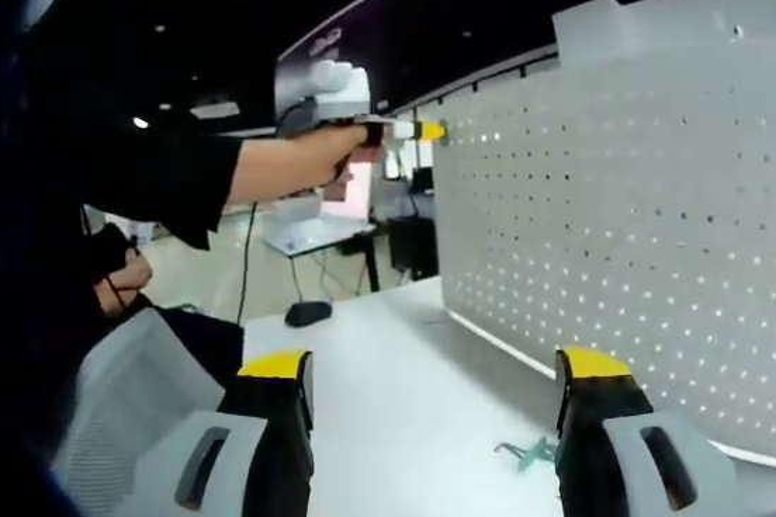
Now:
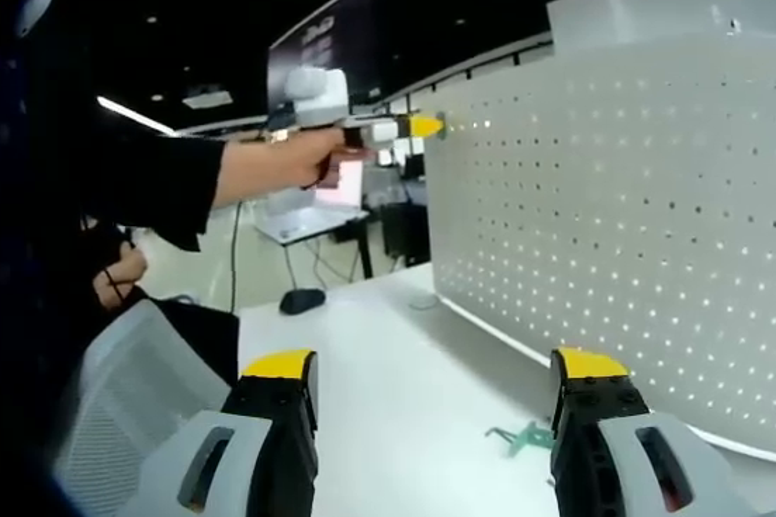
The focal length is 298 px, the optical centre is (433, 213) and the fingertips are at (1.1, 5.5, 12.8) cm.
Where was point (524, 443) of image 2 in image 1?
[534, 458]
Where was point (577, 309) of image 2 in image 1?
[587, 323]
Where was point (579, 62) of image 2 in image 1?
[586, 73]
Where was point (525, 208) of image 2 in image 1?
[534, 221]
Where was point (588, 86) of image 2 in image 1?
[595, 97]
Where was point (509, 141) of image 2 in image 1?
[519, 153]
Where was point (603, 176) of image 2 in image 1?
[614, 187]
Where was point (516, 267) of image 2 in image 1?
[526, 280]
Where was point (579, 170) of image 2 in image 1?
[590, 182]
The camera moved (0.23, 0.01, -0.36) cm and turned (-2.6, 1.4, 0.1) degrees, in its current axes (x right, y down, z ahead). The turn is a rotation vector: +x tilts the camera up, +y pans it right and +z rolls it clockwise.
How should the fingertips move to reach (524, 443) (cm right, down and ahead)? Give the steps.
Match in image 1: (534, 458)
Lens distortion: too large to triangulate
Depth by eye ≈ 22.0 cm
Right of the camera ≈ 9.0 cm
Down from the camera ≈ 22.8 cm
From the fingertips = (right, down, depth) - fingertips = (9.0, 22.8, 22.0) - (1.1, 5.5, 12.8) = (7.9, 17.3, 9.2) cm
Would closing now pinch that exact spot? no
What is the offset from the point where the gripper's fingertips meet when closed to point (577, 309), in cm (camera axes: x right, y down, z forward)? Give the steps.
Match in image 1: (587, 323)
Lens distortion: too large to triangulate
Depth by eye ≈ 29.2 cm
Right of the camera ≈ 16.0 cm
Down from the camera ≈ 10.7 cm
From the fingertips = (right, down, depth) - fingertips = (16.0, 10.7, 29.2) - (1.1, 5.5, 12.8) = (14.9, 5.2, 16.4) cm
Would closing now pinch that exact spot? no
